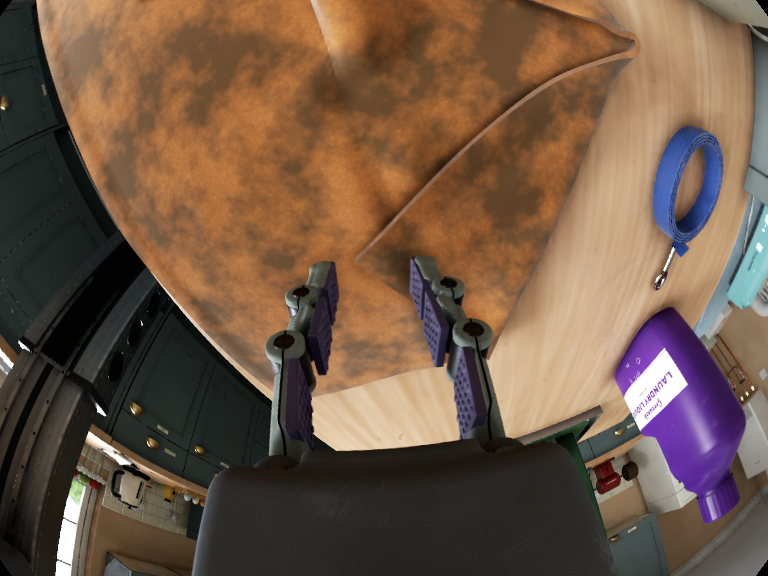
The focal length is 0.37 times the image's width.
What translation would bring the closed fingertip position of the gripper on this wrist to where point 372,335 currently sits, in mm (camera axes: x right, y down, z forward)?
(-4, 34, 77)

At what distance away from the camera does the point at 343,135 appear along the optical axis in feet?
0.410

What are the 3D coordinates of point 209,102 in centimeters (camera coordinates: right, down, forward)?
(-9.0, -9.5, 10.4)

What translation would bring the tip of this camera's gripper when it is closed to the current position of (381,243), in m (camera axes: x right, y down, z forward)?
(0.003, -0.028, 0.017)

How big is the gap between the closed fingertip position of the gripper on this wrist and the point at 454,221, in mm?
62

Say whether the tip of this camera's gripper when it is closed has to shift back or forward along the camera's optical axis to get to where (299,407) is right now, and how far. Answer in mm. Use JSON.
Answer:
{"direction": "back", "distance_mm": 65}

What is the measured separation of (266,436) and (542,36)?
7.318ft

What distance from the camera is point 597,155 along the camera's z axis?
0.439 feet

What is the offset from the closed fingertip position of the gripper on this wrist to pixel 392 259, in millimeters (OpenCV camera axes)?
(9, -20, 25)

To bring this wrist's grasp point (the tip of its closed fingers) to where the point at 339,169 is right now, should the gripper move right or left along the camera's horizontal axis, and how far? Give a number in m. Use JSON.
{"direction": "left", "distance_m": 0.018}

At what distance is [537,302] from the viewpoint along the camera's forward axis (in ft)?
0.697

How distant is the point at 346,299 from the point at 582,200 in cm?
17.9

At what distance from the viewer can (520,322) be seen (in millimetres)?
226

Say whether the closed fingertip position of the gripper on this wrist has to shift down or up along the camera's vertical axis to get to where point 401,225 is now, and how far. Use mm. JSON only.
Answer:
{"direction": "up", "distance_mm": 37}

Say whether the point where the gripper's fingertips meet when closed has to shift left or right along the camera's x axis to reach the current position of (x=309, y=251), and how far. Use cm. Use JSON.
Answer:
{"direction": "left", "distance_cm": 4.1}

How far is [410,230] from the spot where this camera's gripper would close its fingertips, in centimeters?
4.2

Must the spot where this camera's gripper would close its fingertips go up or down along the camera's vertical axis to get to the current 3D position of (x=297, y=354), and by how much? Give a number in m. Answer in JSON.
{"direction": "down", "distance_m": 0.019}

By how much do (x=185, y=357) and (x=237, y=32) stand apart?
164.8cm

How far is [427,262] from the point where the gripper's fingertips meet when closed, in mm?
31

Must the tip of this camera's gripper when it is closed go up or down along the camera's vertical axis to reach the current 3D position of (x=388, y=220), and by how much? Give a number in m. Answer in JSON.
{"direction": "up", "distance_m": 0.041}
